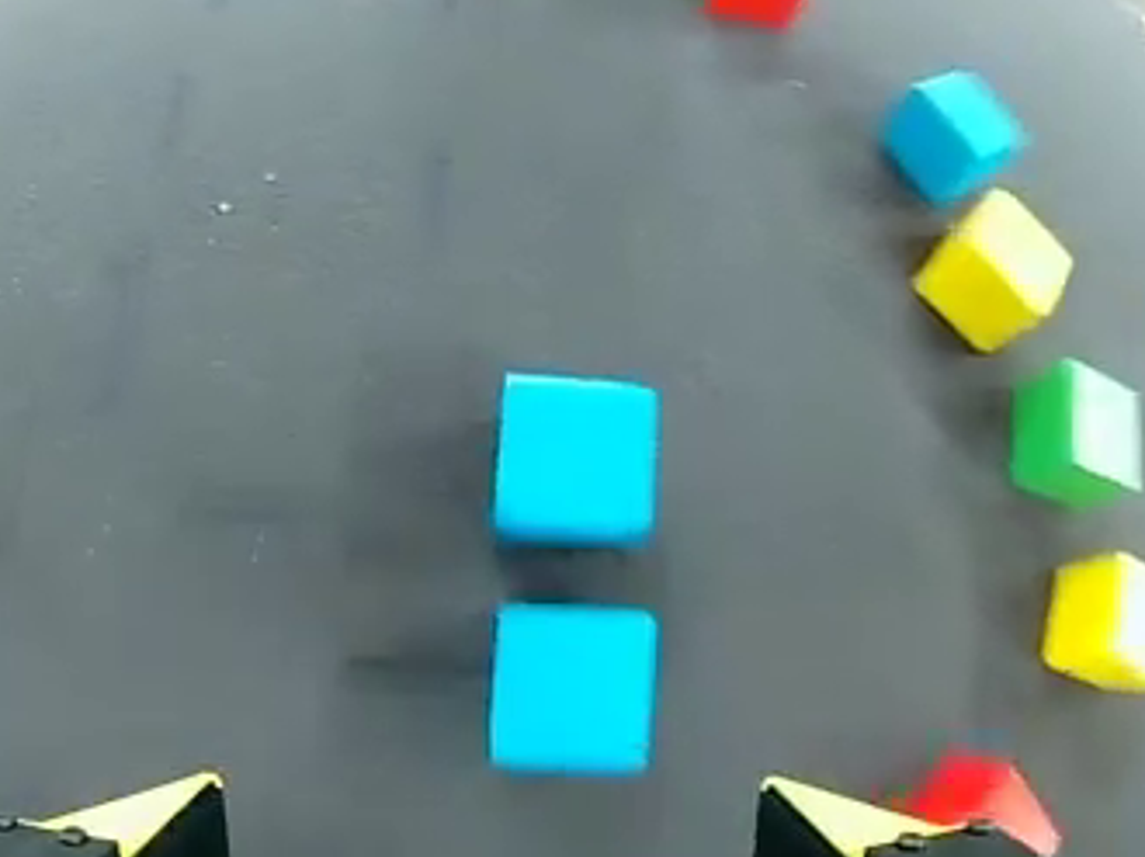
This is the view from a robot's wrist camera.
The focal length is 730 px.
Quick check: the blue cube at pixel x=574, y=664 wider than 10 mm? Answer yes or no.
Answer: Yes.
